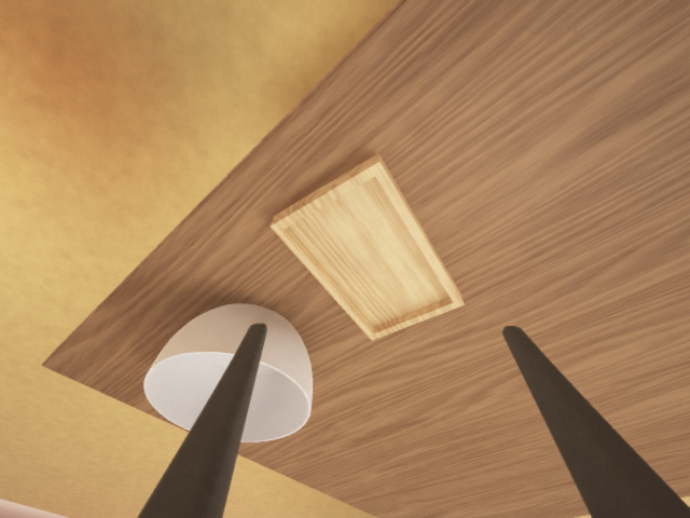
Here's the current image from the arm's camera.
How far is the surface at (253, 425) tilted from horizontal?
87 degrees
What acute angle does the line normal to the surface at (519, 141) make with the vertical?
0 degrees
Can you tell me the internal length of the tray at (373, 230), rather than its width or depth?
16.5 centimetres
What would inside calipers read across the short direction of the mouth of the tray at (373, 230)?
9.5 centimetres
